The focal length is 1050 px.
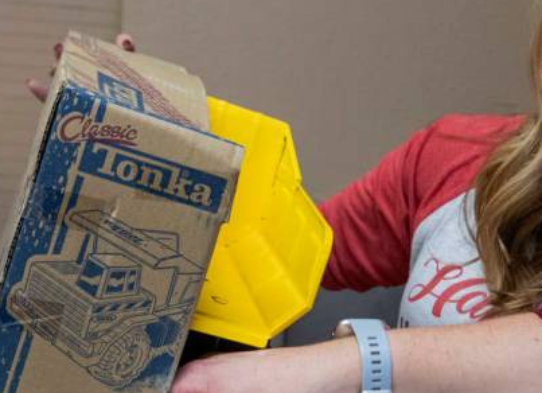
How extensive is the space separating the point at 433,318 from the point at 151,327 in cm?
54

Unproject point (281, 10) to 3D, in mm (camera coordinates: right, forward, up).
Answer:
(29, 2631, 458)

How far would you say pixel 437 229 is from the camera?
1336mm

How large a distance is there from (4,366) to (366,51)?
2.00 m

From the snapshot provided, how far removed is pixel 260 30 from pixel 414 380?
194cm

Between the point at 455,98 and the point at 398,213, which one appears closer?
the point at 398,213

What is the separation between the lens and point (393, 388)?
77 cm

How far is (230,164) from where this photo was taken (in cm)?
78

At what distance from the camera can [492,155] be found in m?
1.35

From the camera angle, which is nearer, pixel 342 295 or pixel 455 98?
pixel 342 295

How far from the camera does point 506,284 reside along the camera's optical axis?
1211 millimetres

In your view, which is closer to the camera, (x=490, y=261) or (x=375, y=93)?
(x=490, y=261)

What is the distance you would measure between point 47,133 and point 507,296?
25.2 inches

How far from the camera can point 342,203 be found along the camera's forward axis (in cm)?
148

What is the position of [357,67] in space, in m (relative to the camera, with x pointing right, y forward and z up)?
(0.22, 2.65, 0.32)

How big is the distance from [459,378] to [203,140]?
257mm

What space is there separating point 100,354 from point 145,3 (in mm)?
1900

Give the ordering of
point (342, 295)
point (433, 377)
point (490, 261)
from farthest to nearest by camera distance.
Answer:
1. point (342, 295)
2. point (490, 261)
3. point (433, 377)

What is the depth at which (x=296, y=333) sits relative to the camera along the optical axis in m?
1.71

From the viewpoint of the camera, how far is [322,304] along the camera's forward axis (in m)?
1.69

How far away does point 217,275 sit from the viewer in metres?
0.85

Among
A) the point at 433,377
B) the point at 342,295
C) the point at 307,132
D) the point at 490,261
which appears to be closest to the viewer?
the point at 433,377

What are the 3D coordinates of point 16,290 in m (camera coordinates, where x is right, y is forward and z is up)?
(-0.18, 0.76, -0.07)
